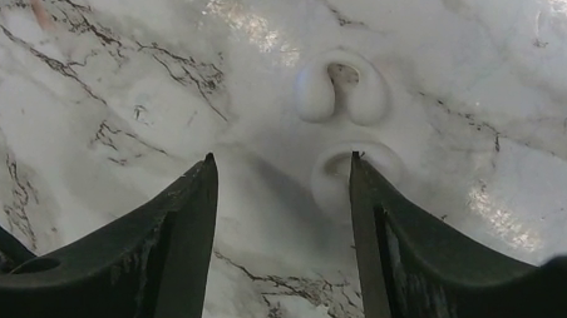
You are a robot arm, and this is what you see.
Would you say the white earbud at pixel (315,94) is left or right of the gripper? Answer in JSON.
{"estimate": "right"}
